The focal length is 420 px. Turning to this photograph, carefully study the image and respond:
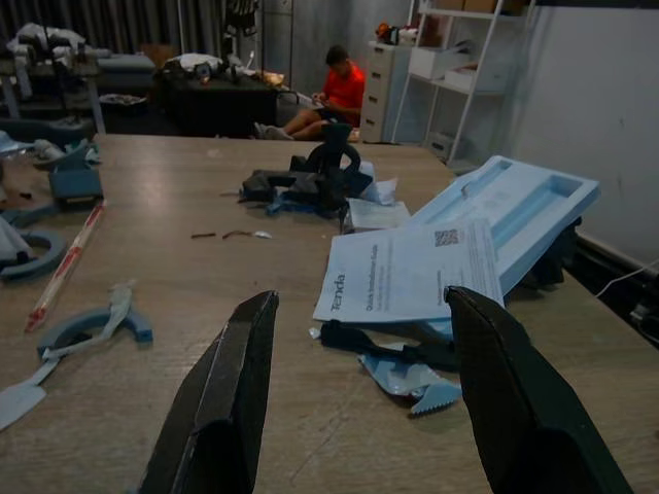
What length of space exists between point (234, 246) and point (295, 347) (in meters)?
0.144

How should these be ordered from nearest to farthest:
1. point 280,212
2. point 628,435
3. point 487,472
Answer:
1. point 487,472
2. point 628,435
3. point 280,212

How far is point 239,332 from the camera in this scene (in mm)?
86

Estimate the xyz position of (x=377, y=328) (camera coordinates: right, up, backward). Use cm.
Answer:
(3.6, -6.4, -30.9)

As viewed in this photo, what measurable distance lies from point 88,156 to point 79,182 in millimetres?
85

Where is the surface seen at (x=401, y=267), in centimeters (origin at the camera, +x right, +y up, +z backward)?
(5.8, -2.0, -33.8)

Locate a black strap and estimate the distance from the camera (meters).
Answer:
(360, 338), 0.297 meters

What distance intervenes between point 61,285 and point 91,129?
1.192 feet

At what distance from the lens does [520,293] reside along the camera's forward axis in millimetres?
375

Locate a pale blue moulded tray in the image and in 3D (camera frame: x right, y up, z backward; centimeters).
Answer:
(515, 201), at (15.9, 3.5, -35.6)

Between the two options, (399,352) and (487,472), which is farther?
(399,352)

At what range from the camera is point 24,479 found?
20.0 centimetres

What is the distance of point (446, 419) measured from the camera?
0.252 meters

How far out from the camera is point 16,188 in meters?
0.462

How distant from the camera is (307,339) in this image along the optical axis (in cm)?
30.0

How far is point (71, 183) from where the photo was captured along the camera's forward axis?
0.419m

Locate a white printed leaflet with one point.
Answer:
(407,272)

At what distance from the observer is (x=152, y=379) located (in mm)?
256

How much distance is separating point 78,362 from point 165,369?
0.054 metres

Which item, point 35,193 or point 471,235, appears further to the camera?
point 35,193
